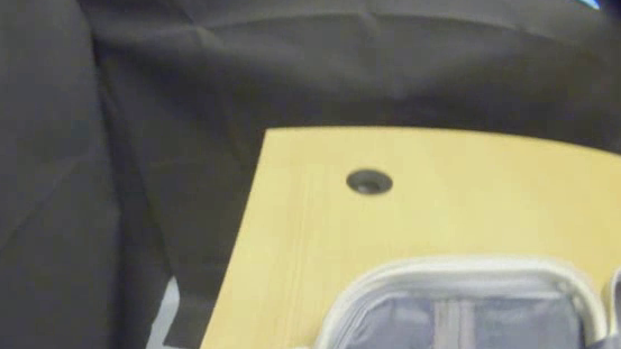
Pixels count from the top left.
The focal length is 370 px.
[request] For the log: distance between the spot at (345,180) and the spot at (69,196), in meters? No need to be exact.
[reply] about 0.64m
[request] For the log: distance between the spot at (218,135) and the spot at (248,64), in meters? No need to be exact.
[reply] about 0.23m
[request] For the log: distance between the spot at (244,187) and the spot at (233,167), in meters? No need to be exact.
[reply] about 0.07m
[request] Depth estimate for the spot at (69,196), please. (Unit: meters) No need to be exact.
[reply] about 0.72m
[request] What's the depth to the spot at (345,180), in meters? No need to be exact.
[reply] about 0.56m
